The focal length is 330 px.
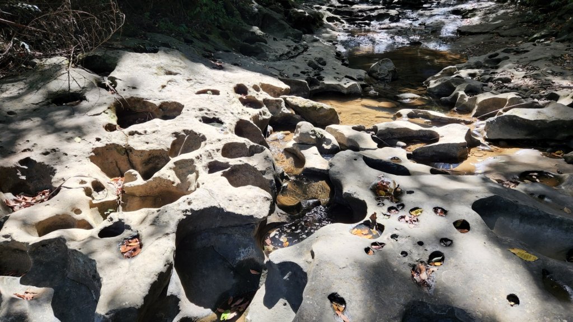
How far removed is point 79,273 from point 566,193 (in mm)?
4866

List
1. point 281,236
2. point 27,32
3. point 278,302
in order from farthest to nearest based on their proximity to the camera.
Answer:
1. point 27,32
2. point 281,236
3. point 278,302

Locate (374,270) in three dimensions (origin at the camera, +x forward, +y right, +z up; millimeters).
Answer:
(2465, 661, -820)

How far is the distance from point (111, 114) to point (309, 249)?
3.32m

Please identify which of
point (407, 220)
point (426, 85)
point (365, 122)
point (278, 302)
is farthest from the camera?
point (426, 85)

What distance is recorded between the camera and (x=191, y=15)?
8.54 m

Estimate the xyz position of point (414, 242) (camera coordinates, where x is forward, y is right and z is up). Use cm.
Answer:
(270, 105, -67)

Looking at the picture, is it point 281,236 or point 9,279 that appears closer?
point 9,279

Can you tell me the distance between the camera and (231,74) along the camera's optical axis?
6.46 meters

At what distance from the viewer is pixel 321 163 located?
4590mm

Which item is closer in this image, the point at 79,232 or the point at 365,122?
the point at 79,232

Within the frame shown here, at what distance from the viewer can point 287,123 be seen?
6332 mm

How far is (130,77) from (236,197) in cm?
328

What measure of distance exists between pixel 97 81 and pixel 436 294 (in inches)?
204

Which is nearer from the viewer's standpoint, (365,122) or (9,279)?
(9,279)

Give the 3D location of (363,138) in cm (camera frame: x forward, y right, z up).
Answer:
(522, 122, 35)

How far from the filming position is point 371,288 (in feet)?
7.70

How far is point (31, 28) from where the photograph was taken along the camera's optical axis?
3580 millimetres

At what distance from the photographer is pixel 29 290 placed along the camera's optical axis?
8.39ft

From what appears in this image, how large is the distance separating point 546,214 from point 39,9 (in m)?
6.81

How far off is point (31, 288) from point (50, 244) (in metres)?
0.35

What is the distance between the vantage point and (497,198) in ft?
10.1

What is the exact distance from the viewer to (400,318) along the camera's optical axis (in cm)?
219
